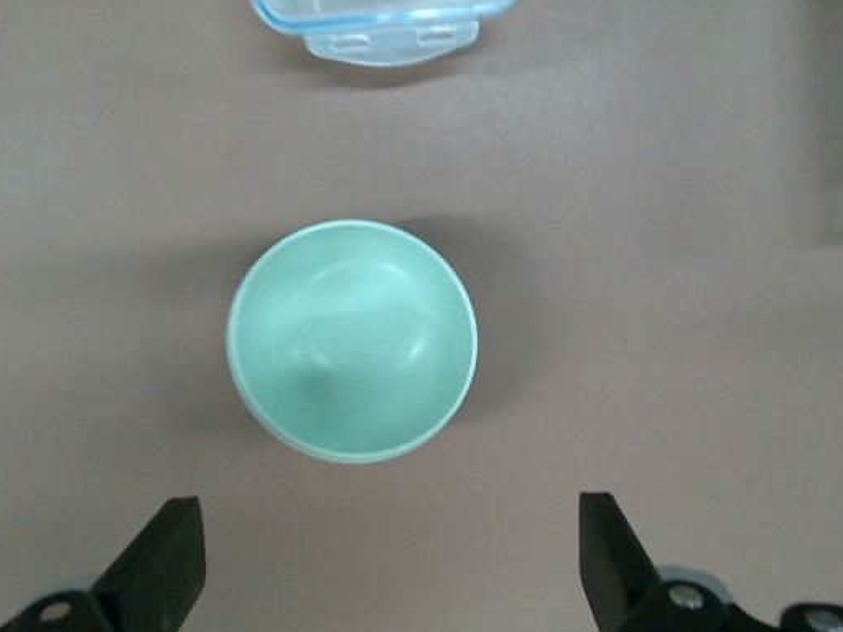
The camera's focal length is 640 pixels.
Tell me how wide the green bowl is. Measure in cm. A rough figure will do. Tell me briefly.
Approximately 14 cm.
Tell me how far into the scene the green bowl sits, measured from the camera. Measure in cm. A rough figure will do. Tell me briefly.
Roughly 39 cm from the viewpoint.
